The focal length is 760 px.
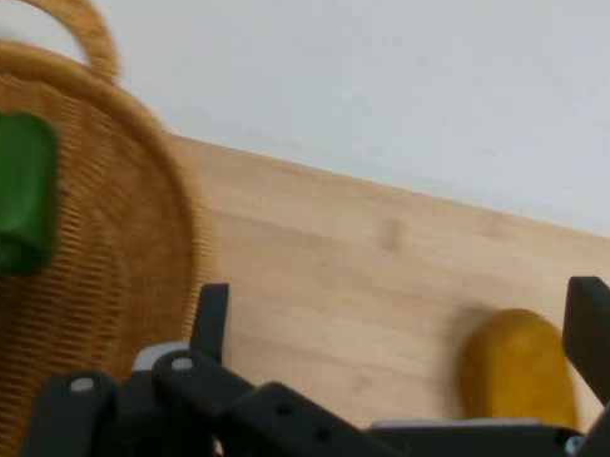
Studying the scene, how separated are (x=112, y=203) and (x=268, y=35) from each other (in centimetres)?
17.6

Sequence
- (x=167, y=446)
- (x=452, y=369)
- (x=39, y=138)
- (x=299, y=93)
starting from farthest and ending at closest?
1. (x=299, y=93)
2. (x=452, y=369)
3. (x=39, y=138)
4. (x=167, y=446)

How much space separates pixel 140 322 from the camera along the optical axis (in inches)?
16.60

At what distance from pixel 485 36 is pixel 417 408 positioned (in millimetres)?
280

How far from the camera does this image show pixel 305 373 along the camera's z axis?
445mm

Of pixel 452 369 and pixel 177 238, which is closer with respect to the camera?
pixel 177 238

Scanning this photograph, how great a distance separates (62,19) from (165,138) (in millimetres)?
92

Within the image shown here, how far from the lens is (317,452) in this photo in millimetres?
104

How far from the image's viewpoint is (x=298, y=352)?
1.474 ft

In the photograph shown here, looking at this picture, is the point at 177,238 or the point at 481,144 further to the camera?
the point at 481,144

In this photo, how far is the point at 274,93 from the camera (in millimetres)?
519

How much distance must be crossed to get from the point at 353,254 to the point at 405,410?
0.323 feet

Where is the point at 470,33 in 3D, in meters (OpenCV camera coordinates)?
(0.121, -0.144, 0.563)

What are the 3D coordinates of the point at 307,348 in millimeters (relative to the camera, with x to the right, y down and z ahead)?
(1, 71, 451)

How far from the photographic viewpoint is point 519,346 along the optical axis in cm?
43.5

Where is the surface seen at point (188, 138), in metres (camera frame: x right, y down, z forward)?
(-0.076, -0.059, 0.492)

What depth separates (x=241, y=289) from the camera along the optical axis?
1.500 ft

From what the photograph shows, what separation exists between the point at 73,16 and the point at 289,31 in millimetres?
173

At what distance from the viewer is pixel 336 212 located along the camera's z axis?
19.21 inches

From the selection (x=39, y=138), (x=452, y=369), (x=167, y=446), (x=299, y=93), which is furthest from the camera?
(x=299, y=93)

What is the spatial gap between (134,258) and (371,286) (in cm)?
14.6

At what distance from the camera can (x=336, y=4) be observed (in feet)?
1.81

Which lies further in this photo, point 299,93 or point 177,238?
point 299,93
